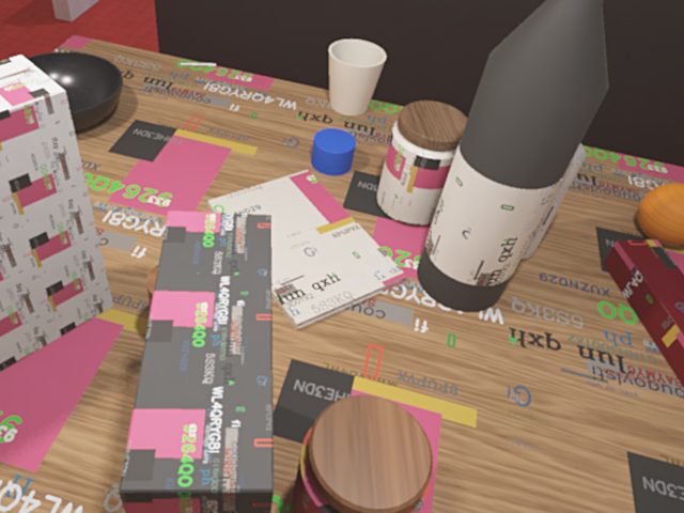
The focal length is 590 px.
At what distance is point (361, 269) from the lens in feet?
1.929

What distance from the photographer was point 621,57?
3.354ft

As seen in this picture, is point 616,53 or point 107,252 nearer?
point 107,252

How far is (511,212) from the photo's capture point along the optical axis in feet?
1.600

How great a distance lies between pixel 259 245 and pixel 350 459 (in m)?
0.130

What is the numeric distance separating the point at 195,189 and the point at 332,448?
1.323 ft

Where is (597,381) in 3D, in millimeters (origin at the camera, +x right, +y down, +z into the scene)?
(230, 112, 546)

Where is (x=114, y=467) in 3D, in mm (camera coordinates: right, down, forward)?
(-169, 157, 424)

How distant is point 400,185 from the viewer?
0.623m

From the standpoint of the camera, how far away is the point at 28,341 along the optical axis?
46.7 centimetres

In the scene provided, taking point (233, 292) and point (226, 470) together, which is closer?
point (226, 470)

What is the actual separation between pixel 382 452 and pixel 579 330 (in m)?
0.328

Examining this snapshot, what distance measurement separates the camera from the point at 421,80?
1.119 metres

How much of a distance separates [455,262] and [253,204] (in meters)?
0.228

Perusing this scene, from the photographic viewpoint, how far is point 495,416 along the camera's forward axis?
50.4cm

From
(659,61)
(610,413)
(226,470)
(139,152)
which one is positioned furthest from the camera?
(659,61)

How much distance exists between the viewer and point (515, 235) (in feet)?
1.671
